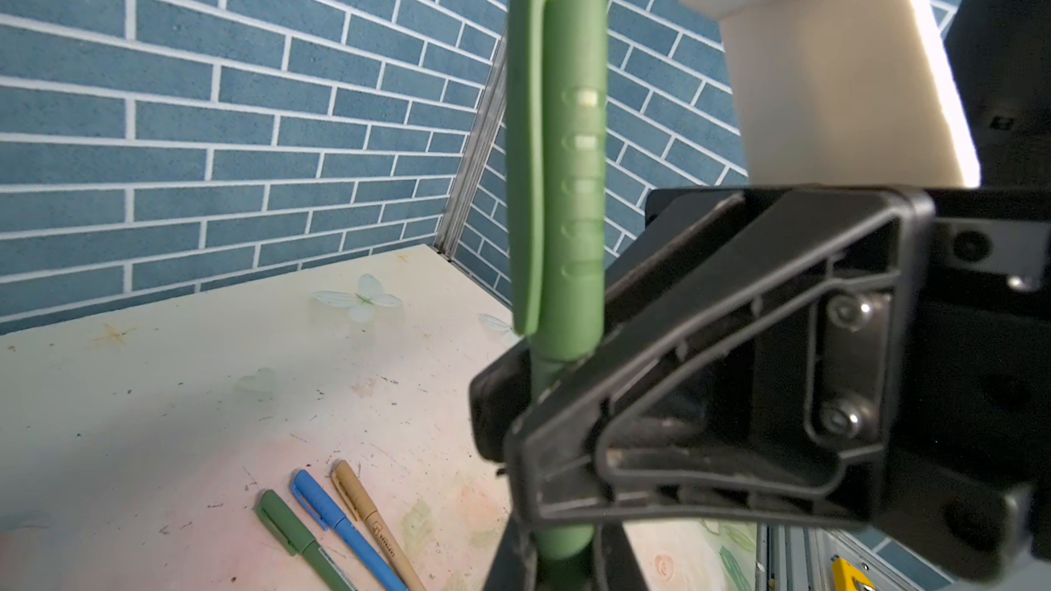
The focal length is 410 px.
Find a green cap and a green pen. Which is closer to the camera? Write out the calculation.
Green cap: at (272, 510), depth: about 33.5 cm
Green pen: at (557, 46), depth: about 6.0 cm
Depths: 6.0 < 33.5
Closer: green pen
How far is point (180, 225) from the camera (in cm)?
43.9
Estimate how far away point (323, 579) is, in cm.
32.1
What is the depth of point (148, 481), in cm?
32.2
